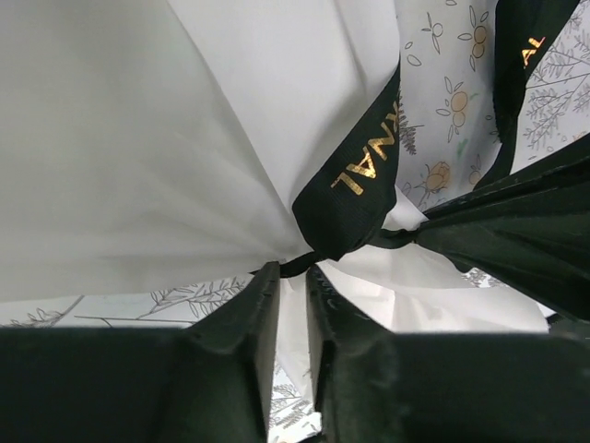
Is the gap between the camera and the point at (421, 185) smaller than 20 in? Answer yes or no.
Yes.

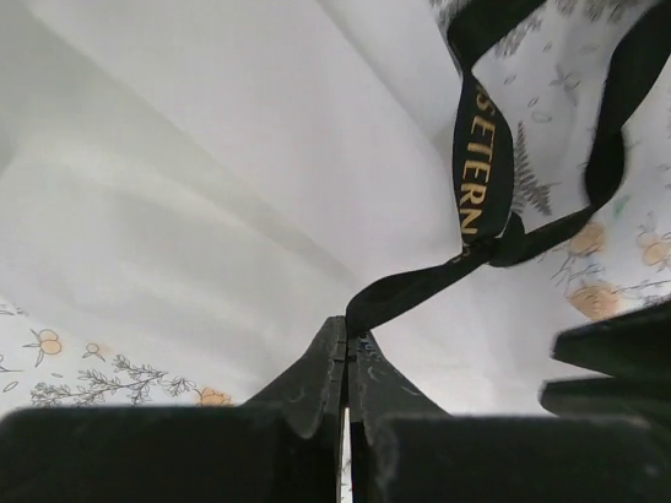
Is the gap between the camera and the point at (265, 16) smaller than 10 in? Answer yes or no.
Yes.

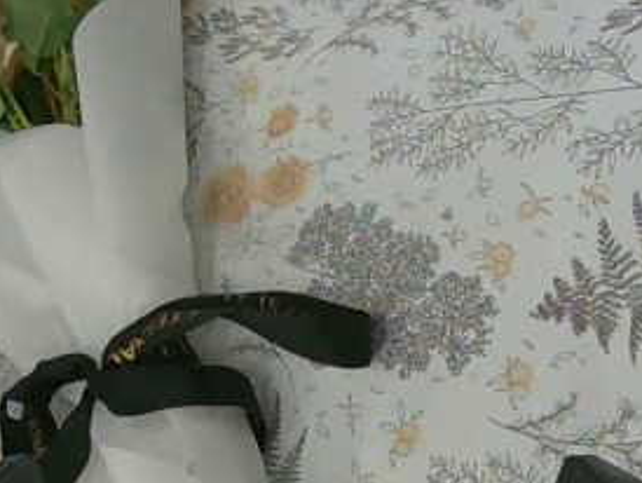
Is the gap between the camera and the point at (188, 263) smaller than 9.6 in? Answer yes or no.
No.

